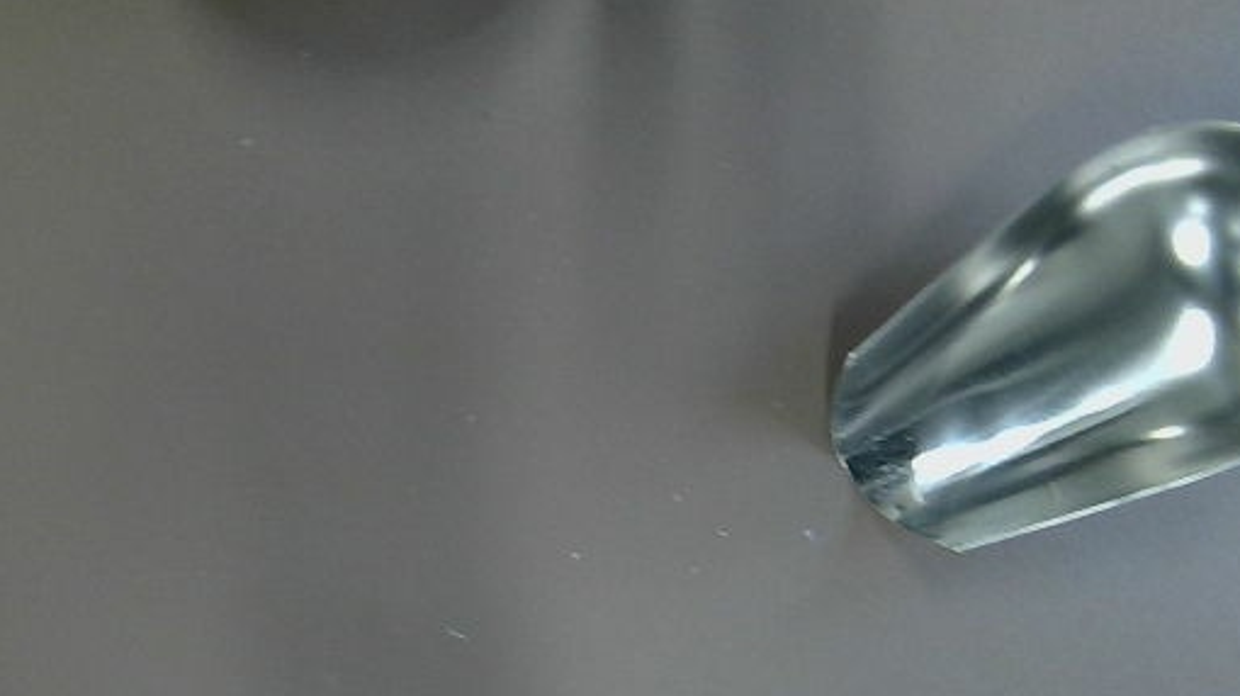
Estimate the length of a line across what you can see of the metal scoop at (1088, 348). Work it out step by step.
True size ≈ 9.5 cm
Endpoints: (1041, 197), (1135, 496)
Apparent size = √((1135 − 1041)² + (496 − 197)²) = 313 px
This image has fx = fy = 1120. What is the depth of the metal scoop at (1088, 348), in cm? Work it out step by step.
Depth = focal length × true size ÷ apparent size = 1120 × 9.5 ÷ 313 = 34.0 cm
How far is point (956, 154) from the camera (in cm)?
35.5
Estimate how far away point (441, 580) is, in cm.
37.1
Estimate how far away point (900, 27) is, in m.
0.354
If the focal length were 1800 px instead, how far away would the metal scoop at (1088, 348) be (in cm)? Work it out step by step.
Depth = focal length × true size ÷ apparent size = 1800 × 9.5 ÷ 313 = 54.6 cm
